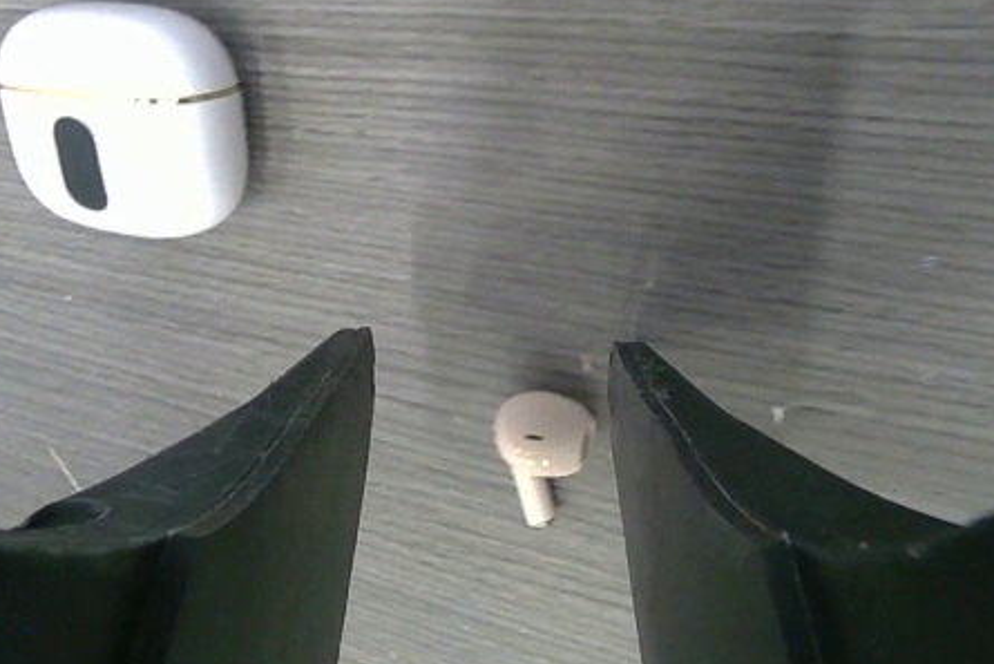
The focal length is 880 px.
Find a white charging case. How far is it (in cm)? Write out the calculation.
Position in the image: (121, 97)
Opposite edges: (122, 5), (122, 233)
Span in pixels = 233 - 5 = 228 px
Physical span: about 4.3 cm
Depth = focal length * physical span / span in pixels = 880 * 4.3 / 228 = 16.6 cm
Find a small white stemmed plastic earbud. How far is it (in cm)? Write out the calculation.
Position in the image: (541, 428)
Opposite edges: (497, 436), (571, 473)
Span in pixels = sqrt((571 - 497)^2 + (473 - 436)^2) = 83 px
Physical span: about 1.5 cm
Depth = focal length * physical span / span in pixels = 880 * 1.5 / 83 = 15.9 cm
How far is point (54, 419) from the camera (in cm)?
23.9
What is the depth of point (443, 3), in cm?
14.8
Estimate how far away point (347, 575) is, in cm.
12.9
